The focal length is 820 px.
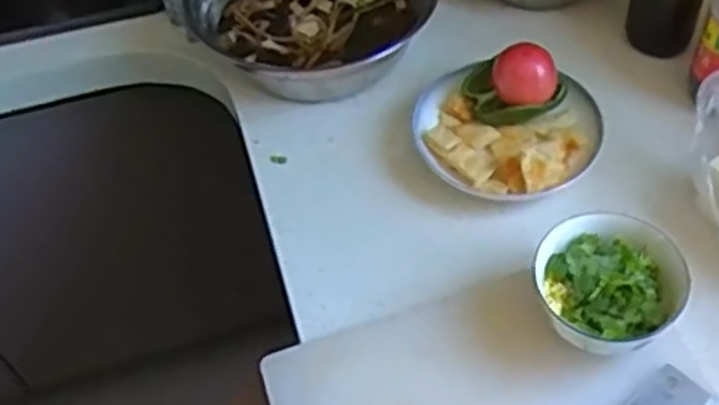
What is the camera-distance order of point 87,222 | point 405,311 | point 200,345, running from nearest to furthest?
point 405,311 < point 87,222 < point 200,345

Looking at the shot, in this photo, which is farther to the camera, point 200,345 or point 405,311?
point 200,345

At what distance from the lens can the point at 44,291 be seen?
1434 millimetres

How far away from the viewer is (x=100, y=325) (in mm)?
1529

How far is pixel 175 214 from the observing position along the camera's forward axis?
1.431 meters

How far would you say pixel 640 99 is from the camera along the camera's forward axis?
0.815 m

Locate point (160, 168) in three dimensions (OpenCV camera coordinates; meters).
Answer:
(-0.310, -0.054, 1.348)

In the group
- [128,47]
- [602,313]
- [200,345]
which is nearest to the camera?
[602,313]

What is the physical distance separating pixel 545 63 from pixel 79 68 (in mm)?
551

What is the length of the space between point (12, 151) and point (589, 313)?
84.7 cm

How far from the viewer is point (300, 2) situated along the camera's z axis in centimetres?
89.9

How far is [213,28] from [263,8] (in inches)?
2.55

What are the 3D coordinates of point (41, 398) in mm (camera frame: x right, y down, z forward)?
(-562, 352, 1544)

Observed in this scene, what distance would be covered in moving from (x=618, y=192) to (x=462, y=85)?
0.182 metres

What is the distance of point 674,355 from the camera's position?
2.009 feet

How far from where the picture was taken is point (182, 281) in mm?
1506

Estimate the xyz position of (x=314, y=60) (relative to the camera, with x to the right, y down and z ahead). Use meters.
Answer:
(-0.043, -0.142, 0.838)

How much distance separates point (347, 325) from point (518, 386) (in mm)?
152

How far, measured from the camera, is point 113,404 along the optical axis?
1530 millimetres

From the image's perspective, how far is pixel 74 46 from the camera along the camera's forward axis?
99.1 cm

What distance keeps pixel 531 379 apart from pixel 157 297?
102.0 centimetres

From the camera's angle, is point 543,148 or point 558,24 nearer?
point 543,148

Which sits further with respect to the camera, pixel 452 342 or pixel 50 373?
pixel 50 373
